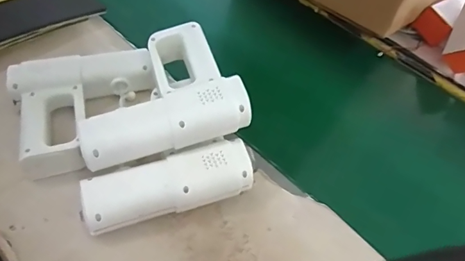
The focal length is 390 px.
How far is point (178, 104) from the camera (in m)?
0.486
